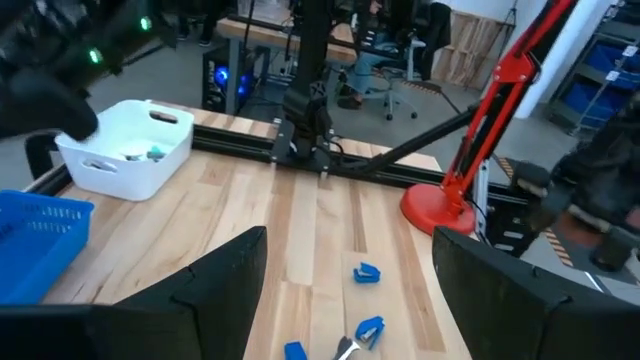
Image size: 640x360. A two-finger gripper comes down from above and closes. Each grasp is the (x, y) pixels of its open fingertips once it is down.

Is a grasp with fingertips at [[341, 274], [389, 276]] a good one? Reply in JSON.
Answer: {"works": true}

